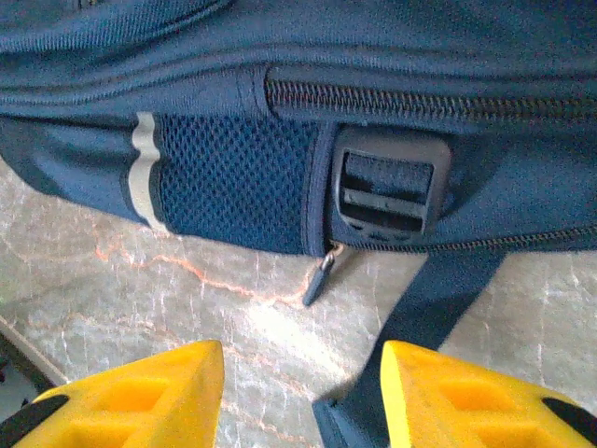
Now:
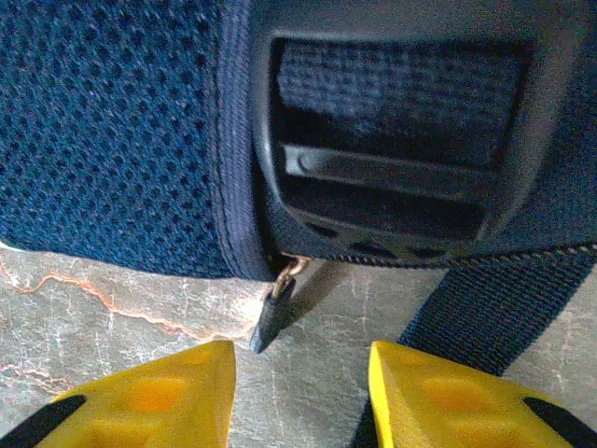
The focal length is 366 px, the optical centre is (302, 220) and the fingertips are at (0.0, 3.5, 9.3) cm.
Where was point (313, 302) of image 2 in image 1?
[342, 278]
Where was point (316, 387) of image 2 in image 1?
[341, 332]
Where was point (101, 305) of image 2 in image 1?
[195, 278]
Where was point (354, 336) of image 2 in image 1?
[367, 299]
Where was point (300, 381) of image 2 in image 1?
[331, 329]
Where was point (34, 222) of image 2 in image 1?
[194, 216]
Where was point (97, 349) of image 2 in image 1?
[190, 307]
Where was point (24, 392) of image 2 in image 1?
[133, 337]
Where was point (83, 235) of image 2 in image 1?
[223, 225]
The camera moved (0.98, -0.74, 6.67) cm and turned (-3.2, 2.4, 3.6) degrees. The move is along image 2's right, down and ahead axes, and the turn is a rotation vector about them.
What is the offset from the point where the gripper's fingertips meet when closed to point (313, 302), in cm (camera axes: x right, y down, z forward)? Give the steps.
Match in image 1: (342, 278)
Lens distortion: small
With the camera's turn undone = (342, 278) rotated by (3.2, -2.4, -3.6) degrees = (329, 255)
Disparity in y = 255 − 302 = -47 px
Pixels from centre = 255 − 220 = 35 px
Depth = (focal length × move down − pixels from centre × move ahead) ÷ disparity = (366 × (-0.74) − 35 × 6.67) ÷ (-47) = (-270.84 − 233.45) ÷ (-47) = -504.29 ÷ (-47) = 10.7 cm
Right of the camera = (x − centre x) × depth ÷ focal length = (313 − 302) × 10.7 ÷ 366 = 0.3 cm
Down from the camera = (y − centre y) × depth ÷ focal length = (302 − 220) × 10.7 ÷ 366 = 2.4 cm
From the fingertips = (right, down, depth) − fingertips = (0.3, 2.4, 10.7) − (0.0, 3.5, 9.3) = (0.3, -1.1, 1.4) cm
Between the fingers? no
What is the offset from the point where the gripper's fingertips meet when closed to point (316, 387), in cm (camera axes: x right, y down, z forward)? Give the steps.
Match in image 1: (341, 332)
Lens distortion: small
With the camera's turn undone = (341, 332) rotated by (3.2, -2.4, -3.6) degrees = (331, 307)
Disparity in y = 307 − 387 = -80 px
Pixels from centre = 307 − 220 = 87 px
Depth = (focal length × move down − pixels from centre × move ahead) ÷ disparity = (366 × (-0.74) − 87 × 6.67) ÷ (-80) = (-270.84 − 580.29) ÷ (-80) = -851.13 ÷ (-80) = 10.6 cm
Right of the camera = (x − centre x) × depth ÷ focal length = (316 − 302) × 10.6 ÷ 366 = 0.4 cm
Down from the camera = (y − centre y) × depth ÷ focal length = (387 − 220) × 10.6 ÷ 366 = 4.8 cm
From the fingertips = (right, down, depth) − fingertips = (0.4, 4.8, 10.6) − (0.0, 3.5, 9.3) = (0.4, 1.3, 1.3) cm
Between the fingers? maybe
